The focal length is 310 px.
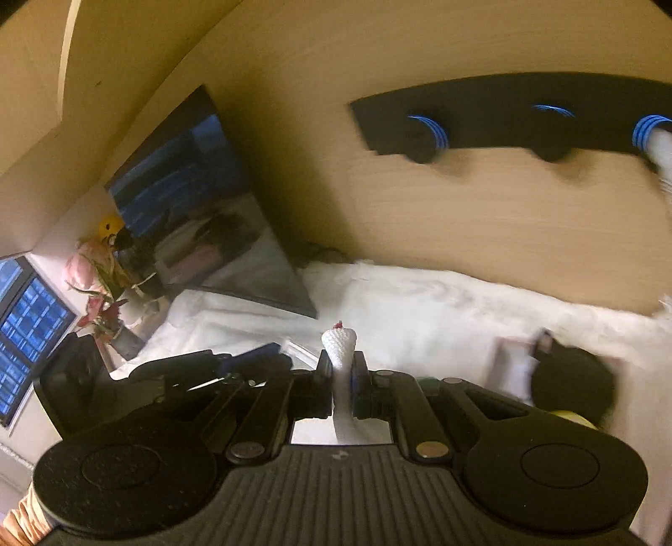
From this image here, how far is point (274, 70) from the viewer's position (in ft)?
1.165

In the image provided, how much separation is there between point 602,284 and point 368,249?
38.7cm

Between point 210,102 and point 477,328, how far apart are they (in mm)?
506

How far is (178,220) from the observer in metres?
0.576

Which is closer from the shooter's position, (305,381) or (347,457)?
(347,457)

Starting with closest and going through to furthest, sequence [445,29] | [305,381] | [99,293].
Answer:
[305,381], [445,29], [99,293]

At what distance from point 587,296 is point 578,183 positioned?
17.8 centimetres

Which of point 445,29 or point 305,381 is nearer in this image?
point 305,381

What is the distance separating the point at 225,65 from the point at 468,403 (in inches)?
21.10

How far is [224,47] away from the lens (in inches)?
13.78

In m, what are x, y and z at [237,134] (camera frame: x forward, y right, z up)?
(0.489, -0.186, 0.273)

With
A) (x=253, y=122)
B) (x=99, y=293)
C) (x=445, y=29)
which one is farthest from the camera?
(x=99, y=293)

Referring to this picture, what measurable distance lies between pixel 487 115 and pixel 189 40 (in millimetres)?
462

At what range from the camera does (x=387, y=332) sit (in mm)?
524

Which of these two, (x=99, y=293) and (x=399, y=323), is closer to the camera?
(x=399, y=323)

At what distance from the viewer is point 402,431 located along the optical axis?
0.064m

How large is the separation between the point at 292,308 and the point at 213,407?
1.676 ft

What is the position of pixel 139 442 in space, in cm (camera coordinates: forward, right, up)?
(4.9, -4.2, -3.3)

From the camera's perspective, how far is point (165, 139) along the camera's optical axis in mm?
432

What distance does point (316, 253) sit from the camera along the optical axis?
62.7 cm

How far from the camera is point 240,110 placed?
1.454 ft

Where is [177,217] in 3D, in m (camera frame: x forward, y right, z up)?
(0.571, -0.340, 0.144)

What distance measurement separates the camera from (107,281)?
0.951 metres
